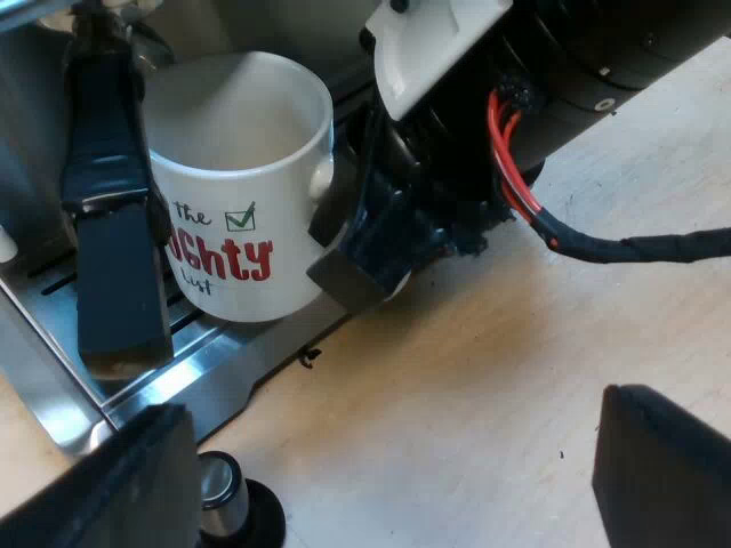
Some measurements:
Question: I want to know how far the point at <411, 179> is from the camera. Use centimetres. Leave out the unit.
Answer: 20.6

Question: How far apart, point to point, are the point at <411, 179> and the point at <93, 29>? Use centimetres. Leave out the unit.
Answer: 12.5

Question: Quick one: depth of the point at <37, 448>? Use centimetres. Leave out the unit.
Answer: 36.0

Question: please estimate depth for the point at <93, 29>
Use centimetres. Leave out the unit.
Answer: 23.8

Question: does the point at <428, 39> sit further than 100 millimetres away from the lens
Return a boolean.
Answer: true

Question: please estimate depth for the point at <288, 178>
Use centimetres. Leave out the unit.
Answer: 27.0

